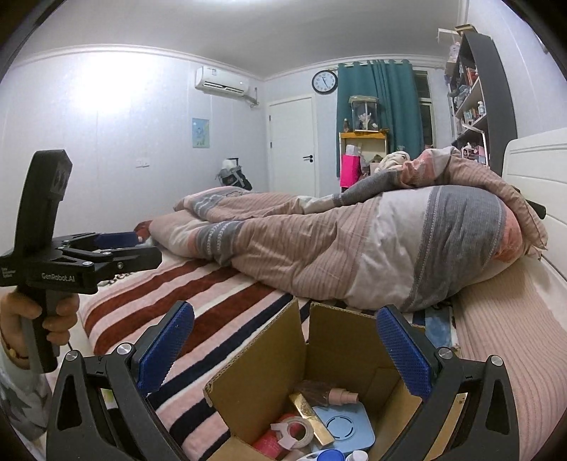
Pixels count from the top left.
Question: depth from camera for the cardboard box near (340, 354)
Answer: 23.2 centimeters.

Question: Measure the cardboard box near (340, 354) to the striped blanket near (219, 283), straight line.
Answer: 46.8 centimeters.

Question: which is deeper the striped blanket near (219, 283) or the gold bar near (311, 415)
Answer: The striped blanket.

Question: Check which of the spot at pixel (263, 141) and the brush near (329, 391) is farther from the camera.
Answer: The spot at pixel (263, 141).

Question: distance from camera to the spot at pixel (131, 283)?
Answer: 59.0 centimeters.

